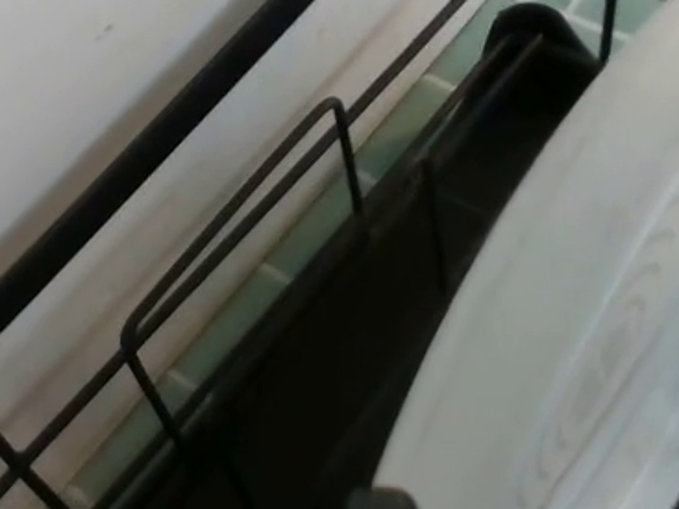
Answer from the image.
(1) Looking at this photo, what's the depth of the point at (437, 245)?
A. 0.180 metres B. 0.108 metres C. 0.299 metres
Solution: C.
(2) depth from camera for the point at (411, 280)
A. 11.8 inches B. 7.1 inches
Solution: A.
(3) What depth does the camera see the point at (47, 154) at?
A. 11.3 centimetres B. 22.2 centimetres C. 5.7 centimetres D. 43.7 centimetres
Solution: B.
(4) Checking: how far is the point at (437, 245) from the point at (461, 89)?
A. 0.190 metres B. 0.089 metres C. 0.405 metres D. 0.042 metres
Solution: D.
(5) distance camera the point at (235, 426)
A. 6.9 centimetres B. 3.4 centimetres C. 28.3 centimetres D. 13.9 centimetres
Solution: C.
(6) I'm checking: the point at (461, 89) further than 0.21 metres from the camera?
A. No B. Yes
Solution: B.
